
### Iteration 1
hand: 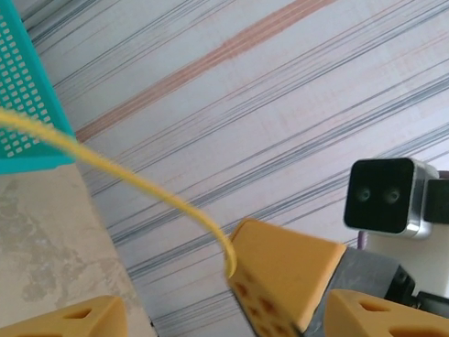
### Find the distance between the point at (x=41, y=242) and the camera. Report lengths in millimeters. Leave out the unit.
498

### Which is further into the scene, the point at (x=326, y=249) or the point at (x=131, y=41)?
point at (x=131, y=41)

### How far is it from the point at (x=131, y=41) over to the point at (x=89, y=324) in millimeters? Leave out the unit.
697


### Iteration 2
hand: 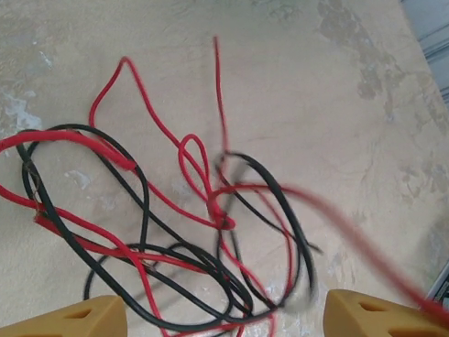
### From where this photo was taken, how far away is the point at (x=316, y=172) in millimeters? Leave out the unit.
345


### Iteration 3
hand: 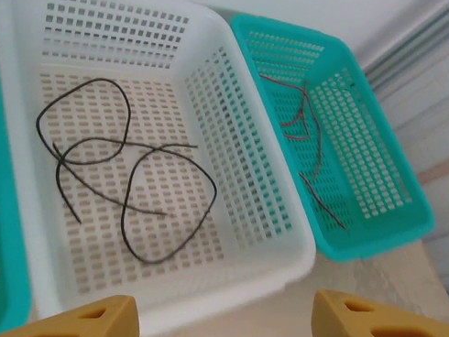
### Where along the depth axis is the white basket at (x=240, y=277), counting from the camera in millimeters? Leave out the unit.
334

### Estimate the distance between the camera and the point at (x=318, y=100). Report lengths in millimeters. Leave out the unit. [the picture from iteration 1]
630

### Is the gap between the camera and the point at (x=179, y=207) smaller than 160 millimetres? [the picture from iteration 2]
no


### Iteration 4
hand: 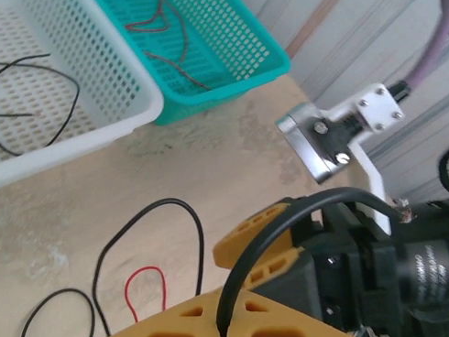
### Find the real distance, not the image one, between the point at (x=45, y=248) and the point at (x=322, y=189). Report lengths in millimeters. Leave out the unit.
444

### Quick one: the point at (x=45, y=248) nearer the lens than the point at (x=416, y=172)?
yes


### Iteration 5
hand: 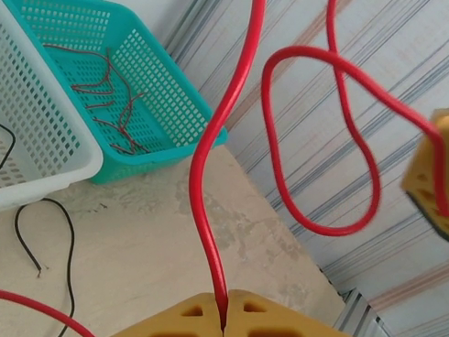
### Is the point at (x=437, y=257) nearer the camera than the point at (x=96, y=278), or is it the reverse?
point at (x=96, y=278)

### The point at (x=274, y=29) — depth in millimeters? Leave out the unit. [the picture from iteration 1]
638

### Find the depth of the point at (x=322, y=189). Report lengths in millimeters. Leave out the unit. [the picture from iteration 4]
628

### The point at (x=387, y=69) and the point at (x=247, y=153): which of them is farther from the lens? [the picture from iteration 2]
point at (x=387, y=69)

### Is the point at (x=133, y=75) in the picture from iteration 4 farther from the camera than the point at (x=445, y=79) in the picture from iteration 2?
no

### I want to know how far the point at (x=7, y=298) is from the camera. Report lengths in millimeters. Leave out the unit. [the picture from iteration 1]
412

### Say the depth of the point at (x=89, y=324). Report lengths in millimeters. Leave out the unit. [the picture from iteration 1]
73

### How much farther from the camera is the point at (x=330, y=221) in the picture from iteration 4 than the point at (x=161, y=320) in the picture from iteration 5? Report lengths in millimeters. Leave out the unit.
121

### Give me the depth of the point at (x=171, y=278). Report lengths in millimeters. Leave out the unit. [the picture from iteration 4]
428

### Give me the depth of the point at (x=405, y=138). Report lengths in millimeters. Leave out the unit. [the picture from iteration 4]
719

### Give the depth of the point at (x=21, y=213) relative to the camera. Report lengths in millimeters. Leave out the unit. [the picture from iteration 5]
430

